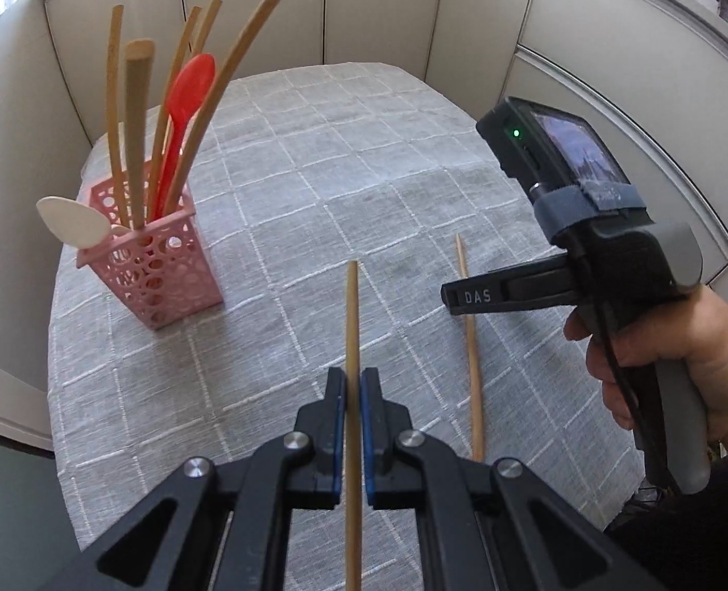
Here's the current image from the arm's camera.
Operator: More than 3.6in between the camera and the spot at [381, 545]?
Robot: Yep.
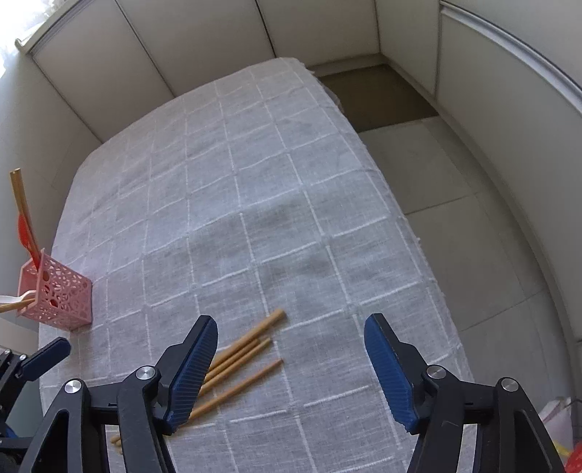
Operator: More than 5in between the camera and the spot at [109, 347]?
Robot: Yep.
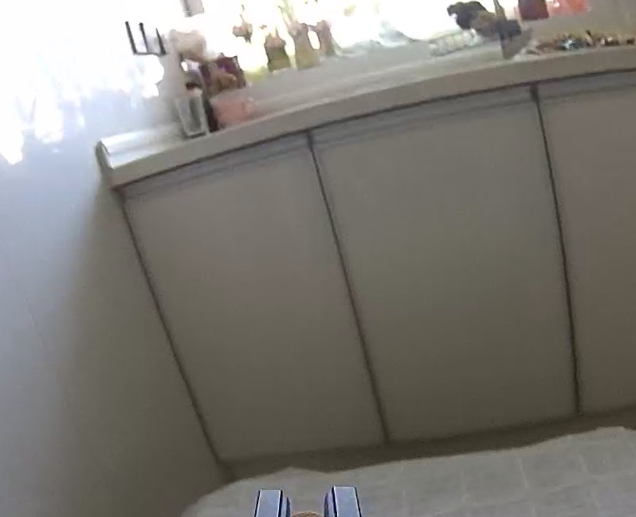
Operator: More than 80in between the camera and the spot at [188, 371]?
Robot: Nope.
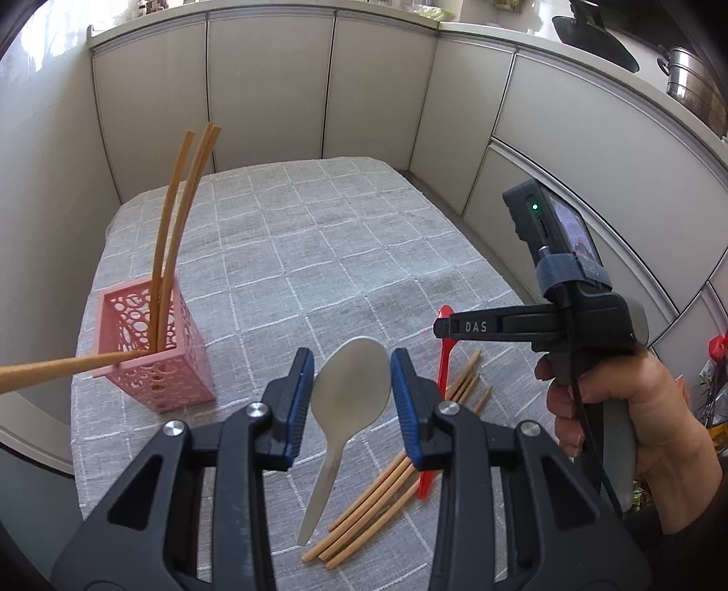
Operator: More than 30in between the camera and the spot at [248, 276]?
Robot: Nope.
